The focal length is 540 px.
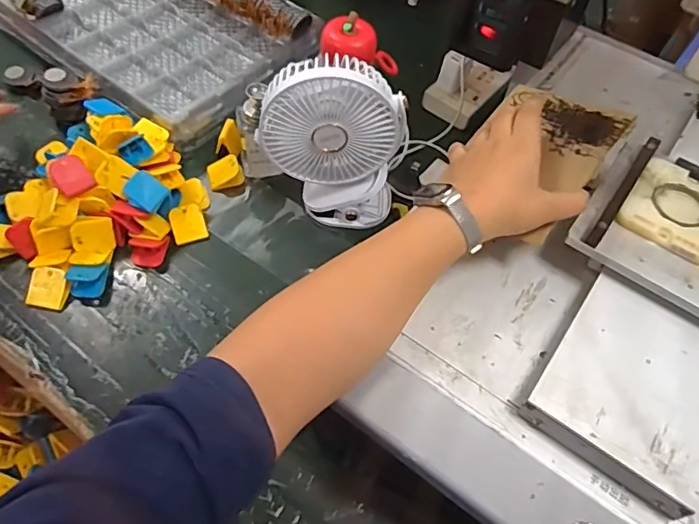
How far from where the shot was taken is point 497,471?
385mm

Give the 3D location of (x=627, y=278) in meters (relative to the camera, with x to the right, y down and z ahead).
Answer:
(0.228, 0.014, 0.442)

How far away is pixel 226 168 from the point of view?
693 mm

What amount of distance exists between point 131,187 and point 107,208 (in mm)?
35

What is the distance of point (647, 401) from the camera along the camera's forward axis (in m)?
0.385

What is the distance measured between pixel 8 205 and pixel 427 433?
1.735 feet

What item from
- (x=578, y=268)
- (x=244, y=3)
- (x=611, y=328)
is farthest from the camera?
(x=244, y=3)

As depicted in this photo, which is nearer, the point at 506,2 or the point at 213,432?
the point at 213,432

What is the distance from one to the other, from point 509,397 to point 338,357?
0.133 m

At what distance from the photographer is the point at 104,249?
0.614 metres

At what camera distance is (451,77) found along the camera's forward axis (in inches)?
30.37

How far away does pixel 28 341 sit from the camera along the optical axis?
1.838ft

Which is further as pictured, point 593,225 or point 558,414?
point 593,225

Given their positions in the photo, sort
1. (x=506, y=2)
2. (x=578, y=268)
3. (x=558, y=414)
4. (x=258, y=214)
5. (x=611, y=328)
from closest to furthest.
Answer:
(x=558, y=414) < (x=611, y=328) < (x=578, y=268) < (x=506, y=2) < (x=258, y=214)

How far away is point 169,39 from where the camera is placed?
788 millimetres

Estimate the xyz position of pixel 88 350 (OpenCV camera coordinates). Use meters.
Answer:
(-0.269, 0.091, 0.554)

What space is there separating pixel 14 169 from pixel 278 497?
21.32 inches

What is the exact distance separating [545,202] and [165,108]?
531 millimetres

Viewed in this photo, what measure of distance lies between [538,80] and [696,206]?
25.0cm

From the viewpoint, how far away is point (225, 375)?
345 millimetres

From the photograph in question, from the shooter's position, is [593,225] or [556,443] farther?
[593,225]

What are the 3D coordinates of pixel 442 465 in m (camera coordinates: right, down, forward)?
(0.068, 0.150, 0.396)

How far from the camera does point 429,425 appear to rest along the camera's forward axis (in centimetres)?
40.1
